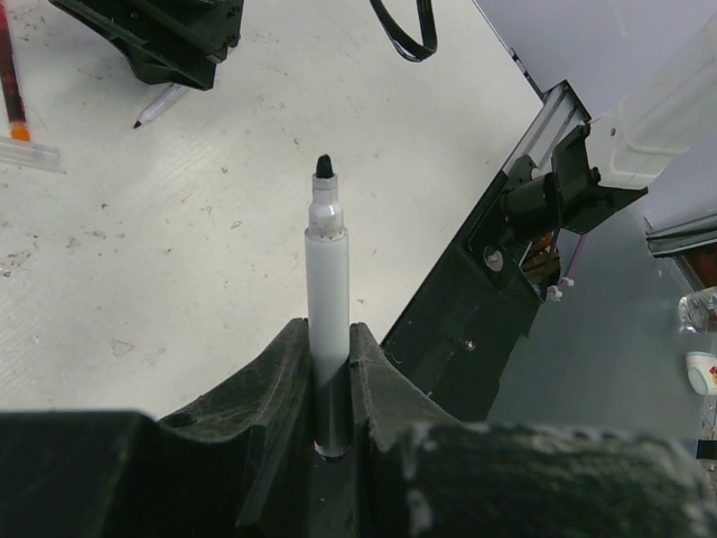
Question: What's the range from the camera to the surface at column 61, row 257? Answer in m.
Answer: 0.295 meters

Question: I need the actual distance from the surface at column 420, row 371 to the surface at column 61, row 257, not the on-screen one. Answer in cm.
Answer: 29.7 centimeters

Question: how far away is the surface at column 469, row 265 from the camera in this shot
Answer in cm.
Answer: 51.4 centimeters

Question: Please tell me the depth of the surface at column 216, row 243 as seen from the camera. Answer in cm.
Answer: 35.8 centimeters

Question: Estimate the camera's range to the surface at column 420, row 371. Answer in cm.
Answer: 43.7 centimeters

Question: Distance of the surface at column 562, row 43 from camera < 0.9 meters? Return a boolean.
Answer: true

